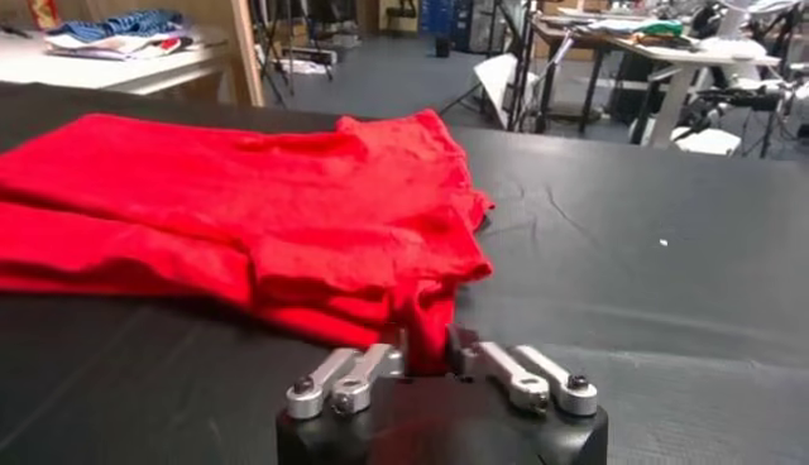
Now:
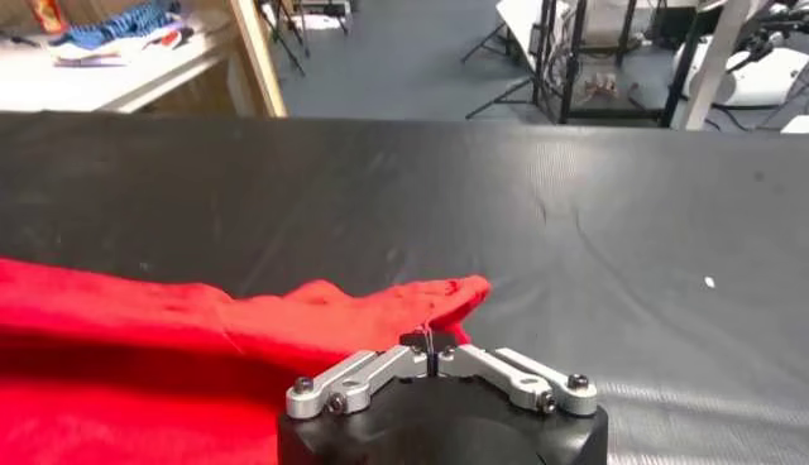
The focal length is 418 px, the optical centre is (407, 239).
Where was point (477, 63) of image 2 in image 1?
[454, 117]
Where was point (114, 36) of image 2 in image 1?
[115, 32]
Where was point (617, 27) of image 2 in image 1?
[580, 100]
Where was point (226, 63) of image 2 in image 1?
[219, 76]
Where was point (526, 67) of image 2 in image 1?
[499, 124]
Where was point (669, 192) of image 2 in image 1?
[629, 185]
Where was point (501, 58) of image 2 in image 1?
[476, 116]
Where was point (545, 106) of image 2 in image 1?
hidden
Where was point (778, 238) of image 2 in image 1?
[719, 220]
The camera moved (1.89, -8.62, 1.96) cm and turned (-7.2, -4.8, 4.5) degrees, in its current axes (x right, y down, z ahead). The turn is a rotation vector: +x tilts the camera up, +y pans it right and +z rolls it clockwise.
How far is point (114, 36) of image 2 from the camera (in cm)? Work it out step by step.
Match in image 1: (115, 32)
Lens distortion: small
Without the rotation = (115, 32) rotated by (7.2, 4.8, -4.5) degrees = (130, 0)
Disparity in y = 0 − 36 = -36 px
Pixels from centre = 0 − 239 = -239 px
Depth = (focal length × move down − pixels from centre × move ahead) / disparity = (418 × (-8.62) − (-239) × 1.96) / (-36) = (-3603.16 − (-468.44)) / (-36) = -3134.72 / (-36) = 87.1 cm
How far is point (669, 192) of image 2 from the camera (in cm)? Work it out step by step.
Match in image 1: (629, 185)
Lens distortion: small
Without the rotation = (629, 185) rotated by (7.2, 4.8, -4.5) degrees = (676, 106)
Disparity in y = 106 − 192 = -86 px
Pixels from centre = 106 − 239 = -133 px
Depth = (focal length × move down − pixels from centre × move ahead) / disparity = (418 × (-8.62) − (-133) × 1.96) / (-86) = (-3603.16 − (-260.68)) / (-86) = -3342.48 / (-86) = 38.9 cm
